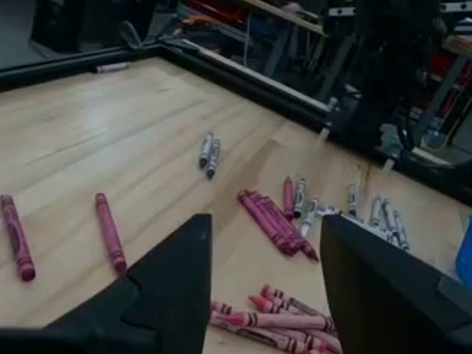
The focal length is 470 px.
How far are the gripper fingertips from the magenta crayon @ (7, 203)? 11.0 in
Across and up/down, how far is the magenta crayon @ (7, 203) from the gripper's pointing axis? left by 6.6 in, down by 3.6 in
